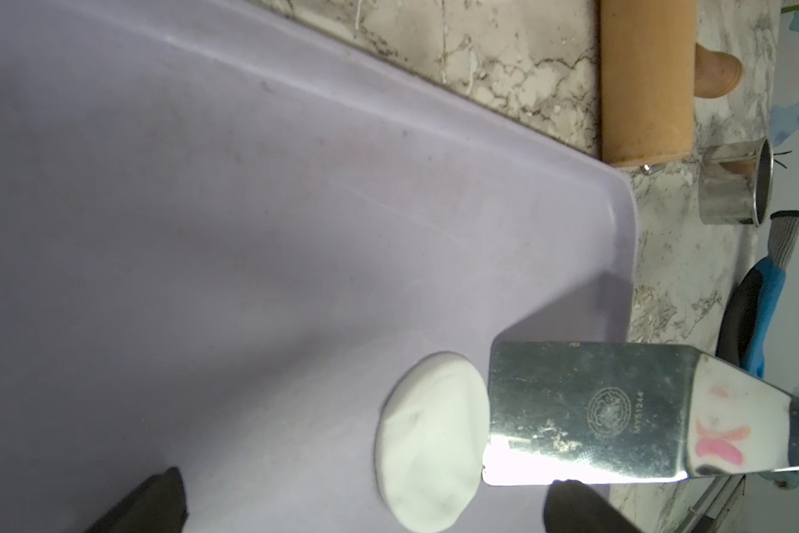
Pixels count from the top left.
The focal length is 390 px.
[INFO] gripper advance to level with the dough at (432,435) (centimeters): 5
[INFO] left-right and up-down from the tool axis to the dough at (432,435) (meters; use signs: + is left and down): -0.03, 0.03
